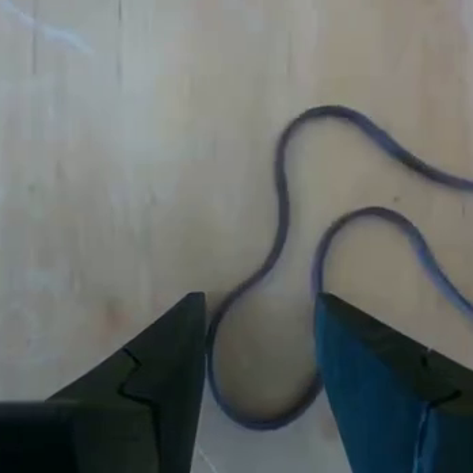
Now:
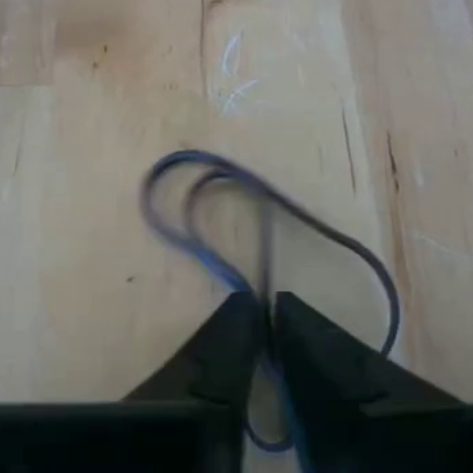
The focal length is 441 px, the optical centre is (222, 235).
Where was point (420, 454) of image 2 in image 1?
on the gripper
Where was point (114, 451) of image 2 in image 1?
on the gripper
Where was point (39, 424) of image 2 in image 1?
on the gripper
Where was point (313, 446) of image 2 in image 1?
on the gripper
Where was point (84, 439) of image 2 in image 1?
on the gripper
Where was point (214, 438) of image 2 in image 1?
on the gripper
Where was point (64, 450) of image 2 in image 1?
on the gripper
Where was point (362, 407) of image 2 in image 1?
on the gripper
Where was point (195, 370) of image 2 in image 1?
on the gripper
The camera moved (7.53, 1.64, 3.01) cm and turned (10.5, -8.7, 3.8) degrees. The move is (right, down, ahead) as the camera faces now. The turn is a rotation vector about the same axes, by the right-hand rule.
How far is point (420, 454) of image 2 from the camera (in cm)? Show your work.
In image 1: it moves with the camera, so can't triangulate
Estimated depth ≈ 4.2 cm
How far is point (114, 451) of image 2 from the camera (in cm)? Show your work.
In image 1: it moves with the camera, so can't triangulate
Estimated depth ≈ 3.5 cm
